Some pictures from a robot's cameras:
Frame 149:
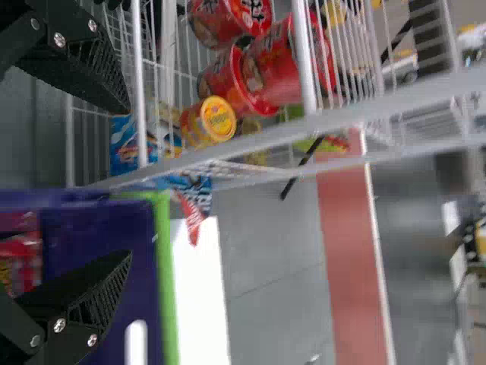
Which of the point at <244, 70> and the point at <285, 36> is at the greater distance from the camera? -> point at <244, 70>
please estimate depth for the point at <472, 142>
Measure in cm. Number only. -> 40.8
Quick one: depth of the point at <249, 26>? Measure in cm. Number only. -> 51.8
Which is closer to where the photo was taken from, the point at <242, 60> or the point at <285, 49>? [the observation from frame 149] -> point at <285, 49>
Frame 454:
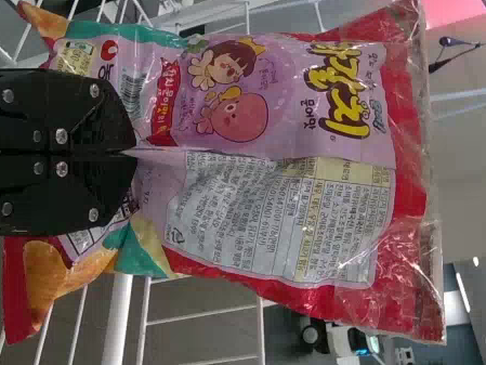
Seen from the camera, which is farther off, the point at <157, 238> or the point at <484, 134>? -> point at <484, 134>
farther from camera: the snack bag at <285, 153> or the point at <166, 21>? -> point at <166, 21>
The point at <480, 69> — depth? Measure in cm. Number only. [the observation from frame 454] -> 139.7
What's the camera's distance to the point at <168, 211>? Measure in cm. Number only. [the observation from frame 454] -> 17.7
